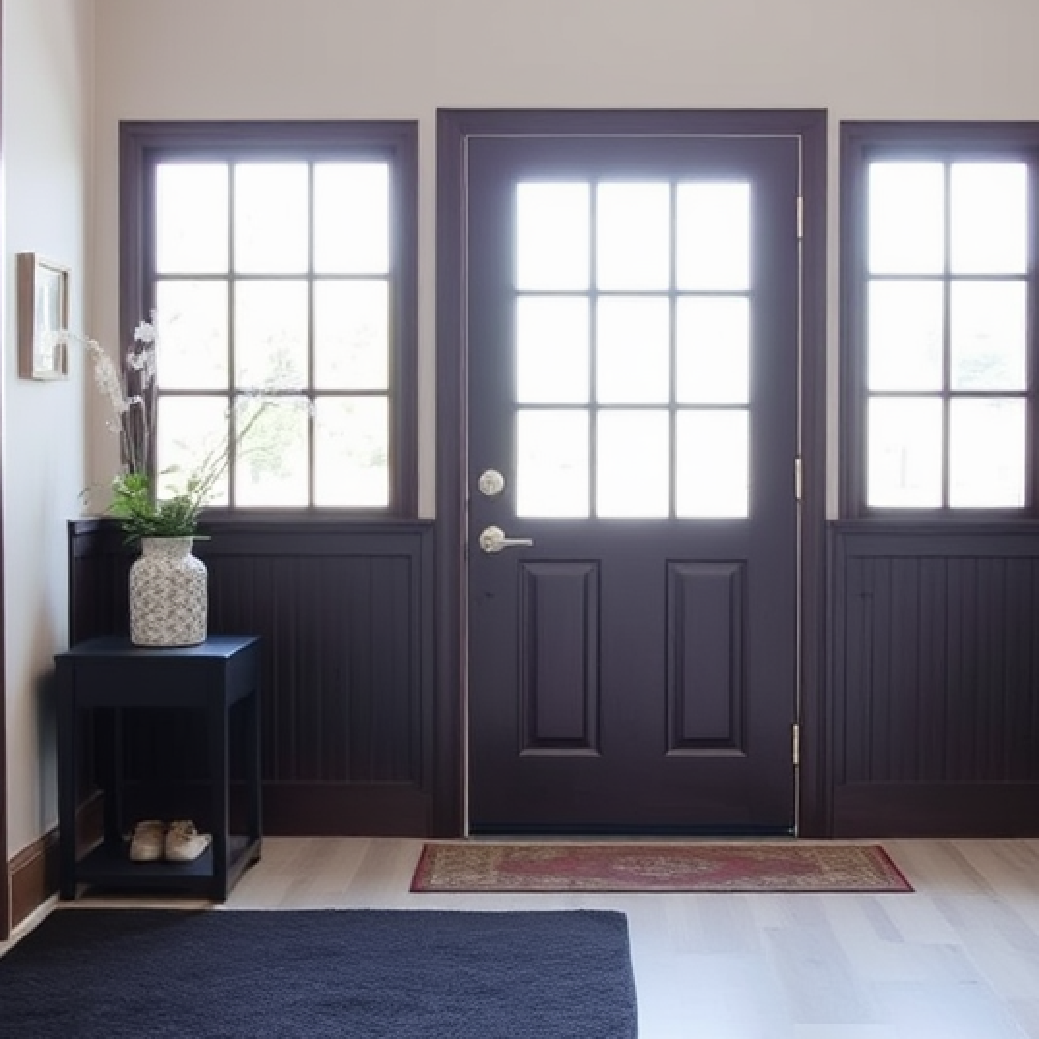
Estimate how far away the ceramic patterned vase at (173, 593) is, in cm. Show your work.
Edges: (167, 537), (167, 649)
True span ≈ 29.4 cm
Apparent span = 649 - 537 = 112 px
Focal length ≈ 2490 px
Distance = focal length × true span / apparent span = 2490 × 29.4 / 112 = 653.6 cm
